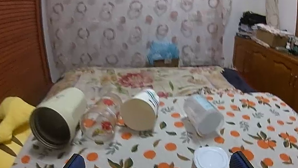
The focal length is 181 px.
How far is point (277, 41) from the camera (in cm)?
146.6
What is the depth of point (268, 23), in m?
1.759
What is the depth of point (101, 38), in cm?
200.4
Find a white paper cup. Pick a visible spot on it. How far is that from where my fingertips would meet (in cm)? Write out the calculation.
Where the fingertips would meet: at (157, 150), depth ≈ 13.1 cm
White paper cup: at (140, 112), depth ≈ 34.0 cm
Forward = object depth - fingertip depth = 34.0 - 13.1 = 20.9 cm
Right of the fingertips ≈ -3.2 cm
Down from the fingertips ≈ -1.8 cm
Straight-line distance = √(forward² + right² + down²) = √(20.9² + (-3.2)² + (-1.8)²) = 21.2 cm
